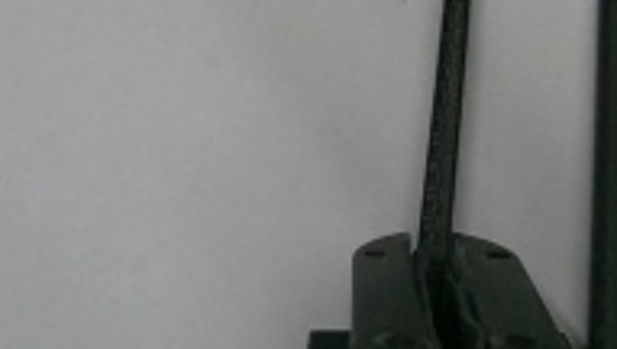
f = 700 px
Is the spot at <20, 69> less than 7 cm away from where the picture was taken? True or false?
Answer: false
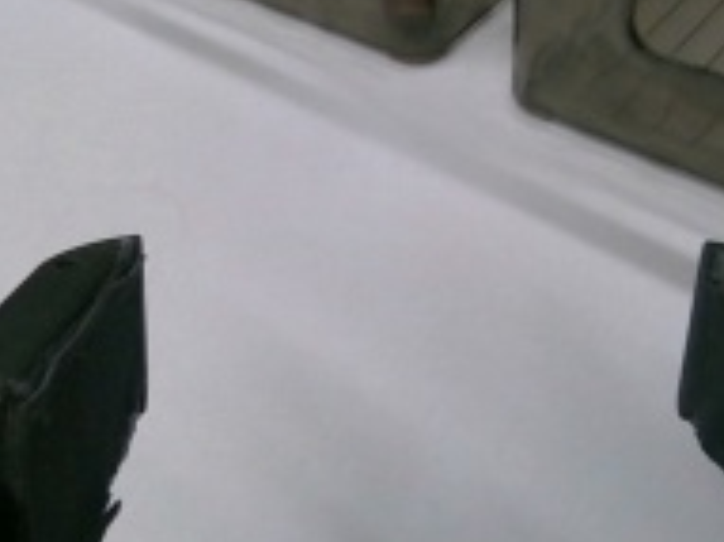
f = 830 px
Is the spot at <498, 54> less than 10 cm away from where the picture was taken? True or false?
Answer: false
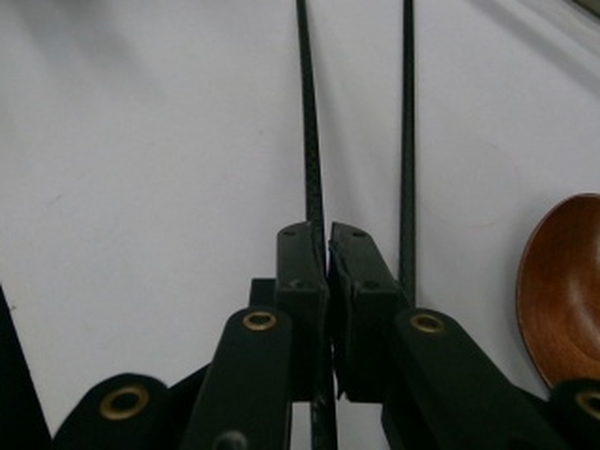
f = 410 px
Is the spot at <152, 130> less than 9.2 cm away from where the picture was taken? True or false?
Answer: false
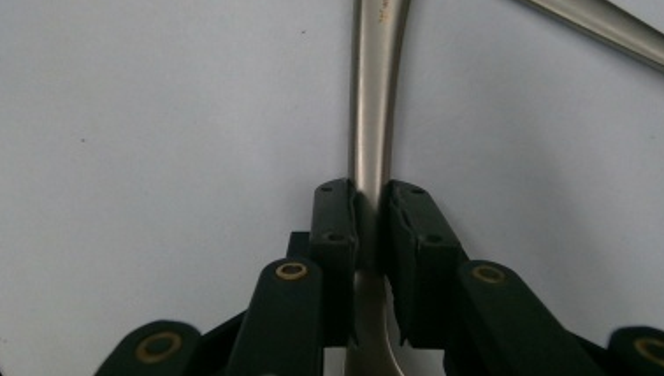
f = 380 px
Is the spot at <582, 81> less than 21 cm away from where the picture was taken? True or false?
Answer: true
